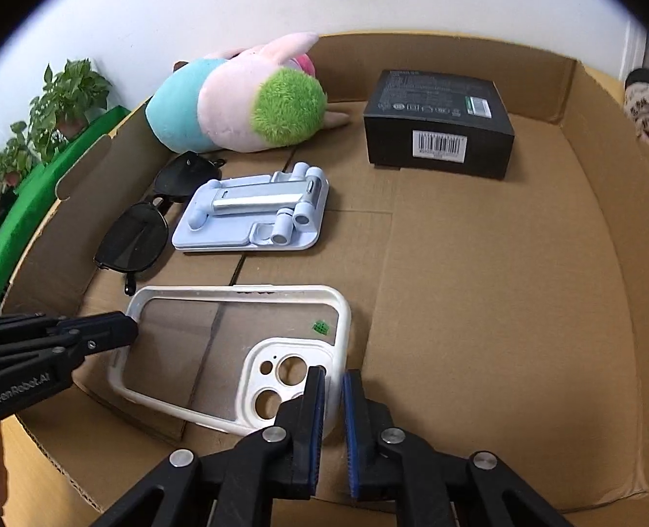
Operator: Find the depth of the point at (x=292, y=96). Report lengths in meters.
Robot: 0.187
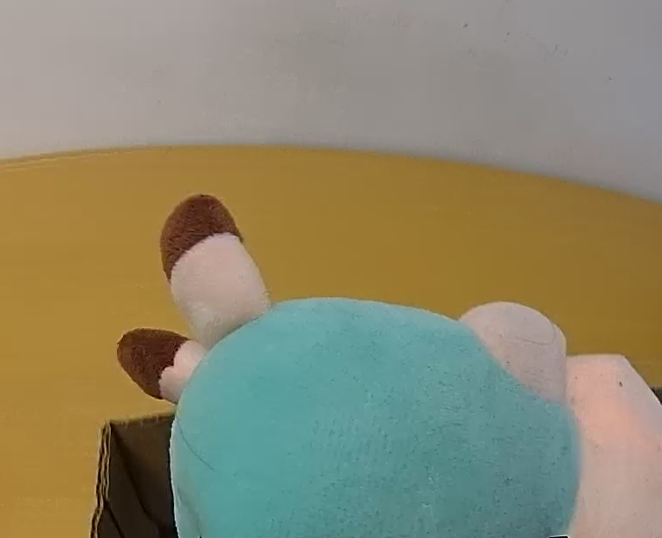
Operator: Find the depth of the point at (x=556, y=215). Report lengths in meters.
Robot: 0.639
